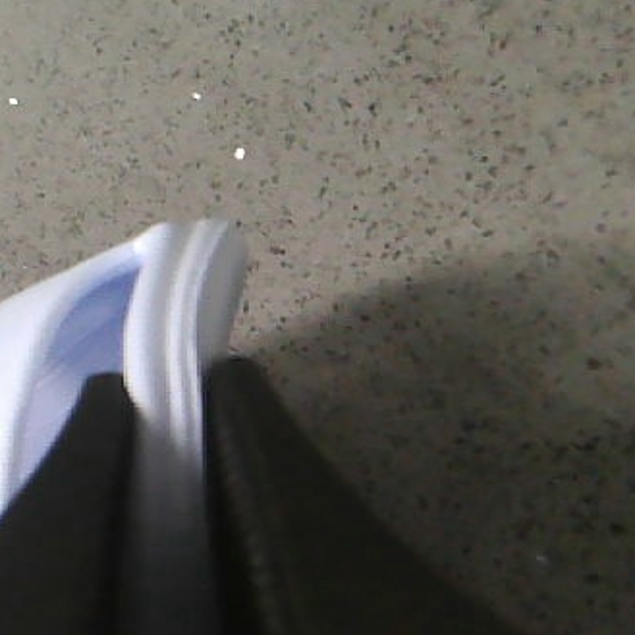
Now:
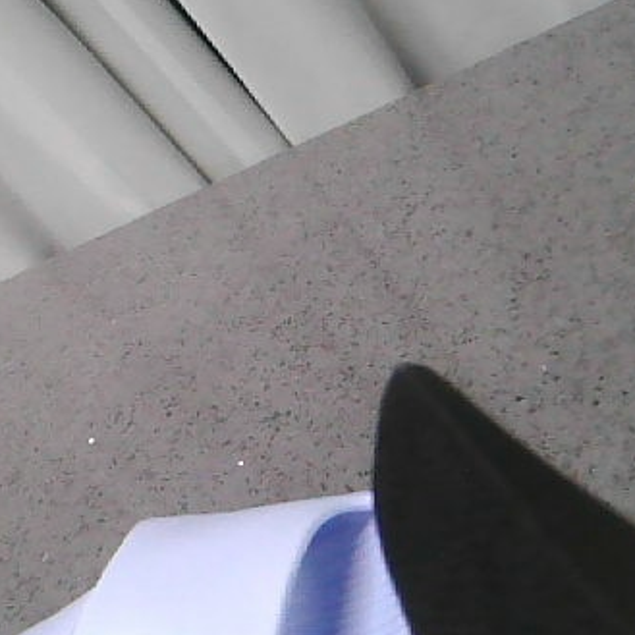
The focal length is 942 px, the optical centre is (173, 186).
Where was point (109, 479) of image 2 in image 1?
[40, 144]
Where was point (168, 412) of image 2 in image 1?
[98, 48]
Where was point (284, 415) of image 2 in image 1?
[241, 25]
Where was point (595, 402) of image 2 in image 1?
out of view
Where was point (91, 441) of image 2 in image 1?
[13, 101]
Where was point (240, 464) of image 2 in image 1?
[196, 97]
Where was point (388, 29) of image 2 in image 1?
out of view
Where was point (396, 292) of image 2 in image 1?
out of view
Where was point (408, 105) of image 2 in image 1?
out of view
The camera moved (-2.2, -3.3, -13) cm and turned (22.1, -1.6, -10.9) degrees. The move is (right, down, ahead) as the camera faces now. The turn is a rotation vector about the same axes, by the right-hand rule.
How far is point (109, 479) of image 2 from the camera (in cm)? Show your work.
Same point in image 1: (40, 144)
Lens distortion: small
Without the rotation = (40, 144) rotated by (-22.1, 1.6, 10.9) degrees = (35, 493)
Parallax in x = 35 − 109 = -74 px
Pixels from centre = 35 − 173 = -138 px
Depth = (focal length × move right − pixels from centre × move ahead) ÷ parallax = (942 × (-2.2) − (-138) × (-13)) ÷ (-74) = (-2072.4 − 1794) ÷ (-74) = -3866.4 ÷ (-74) = 52.2 cm
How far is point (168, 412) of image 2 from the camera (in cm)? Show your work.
Same point in image 1: (98, 48)
Lens distortion: small
Without the rotation = (98, 48) rotated by (-22.1, 1.6, 10.9) degrees = (116, 405)
Parallax in x = 116 − 168 = -52 px
Pixels from centre = 116 − 173 = -57 px
Depth = (focal length × move right − pixels from centre × move ahead) ÷ parallax = (942 × (-2.2) − (-57) × (-13)) ÷ (-52) = (-2072.4 − 741) ÷ (-52) = -2813.4 ÷ (-52) = 54.1 cm
